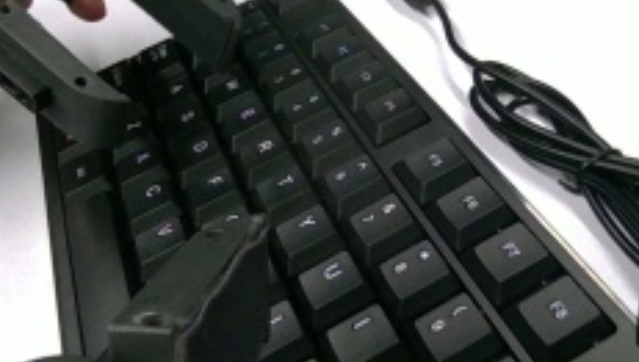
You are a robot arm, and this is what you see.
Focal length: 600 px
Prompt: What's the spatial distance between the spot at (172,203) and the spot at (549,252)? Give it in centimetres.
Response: Roughly 11.3 centimetres

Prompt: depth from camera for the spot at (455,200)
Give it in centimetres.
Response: Roughly 15.6 centimetres

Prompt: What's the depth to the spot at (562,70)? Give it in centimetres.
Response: Roughly 21.1 centimetres

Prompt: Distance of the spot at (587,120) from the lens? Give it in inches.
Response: Roughly 7.3 inches

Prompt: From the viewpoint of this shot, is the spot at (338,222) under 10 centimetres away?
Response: No

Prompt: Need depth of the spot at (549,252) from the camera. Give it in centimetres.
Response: Roughly 13.8 centimetres

